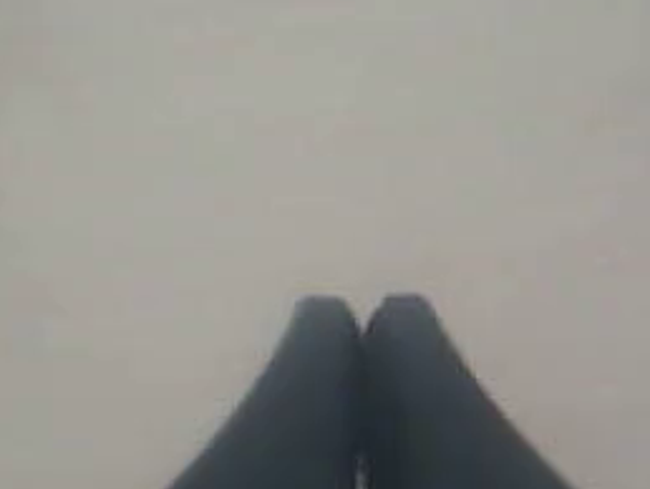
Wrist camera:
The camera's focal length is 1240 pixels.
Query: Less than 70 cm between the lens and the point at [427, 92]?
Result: Yes
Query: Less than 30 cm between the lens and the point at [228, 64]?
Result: No
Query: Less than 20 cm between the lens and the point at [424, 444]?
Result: Yes
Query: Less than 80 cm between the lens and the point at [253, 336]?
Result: Yes
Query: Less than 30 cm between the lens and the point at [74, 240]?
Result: No
